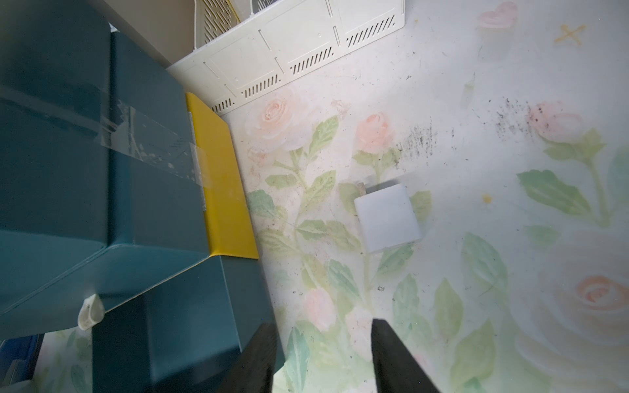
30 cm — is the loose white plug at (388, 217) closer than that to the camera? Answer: Yes
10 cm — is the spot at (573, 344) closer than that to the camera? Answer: No
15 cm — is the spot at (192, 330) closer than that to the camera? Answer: No
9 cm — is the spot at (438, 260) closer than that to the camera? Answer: No
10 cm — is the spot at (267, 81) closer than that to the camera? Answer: No
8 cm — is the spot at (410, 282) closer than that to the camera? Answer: No
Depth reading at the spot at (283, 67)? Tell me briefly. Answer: Depth: 30.1 cm.
